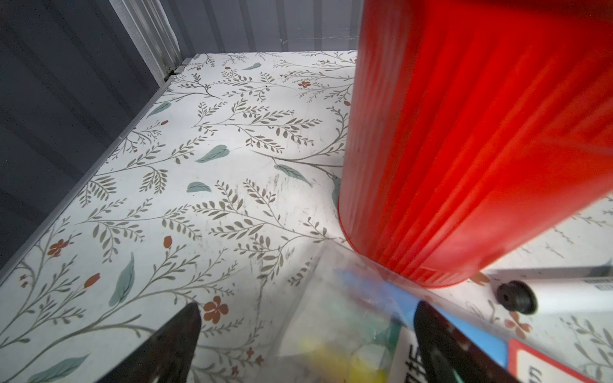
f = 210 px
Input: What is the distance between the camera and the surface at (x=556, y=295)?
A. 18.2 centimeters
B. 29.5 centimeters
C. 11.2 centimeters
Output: C
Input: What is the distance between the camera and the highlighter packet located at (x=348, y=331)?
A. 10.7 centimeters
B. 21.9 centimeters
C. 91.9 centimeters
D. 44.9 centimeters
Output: A
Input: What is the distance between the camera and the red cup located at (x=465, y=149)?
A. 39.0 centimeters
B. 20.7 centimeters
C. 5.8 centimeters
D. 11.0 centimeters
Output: C
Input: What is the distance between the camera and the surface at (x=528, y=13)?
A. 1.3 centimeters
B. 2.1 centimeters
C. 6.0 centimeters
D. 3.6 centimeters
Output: D
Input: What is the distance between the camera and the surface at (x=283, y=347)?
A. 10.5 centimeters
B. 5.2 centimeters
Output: A
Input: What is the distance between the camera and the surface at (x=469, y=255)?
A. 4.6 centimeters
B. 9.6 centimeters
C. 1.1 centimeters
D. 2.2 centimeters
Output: B
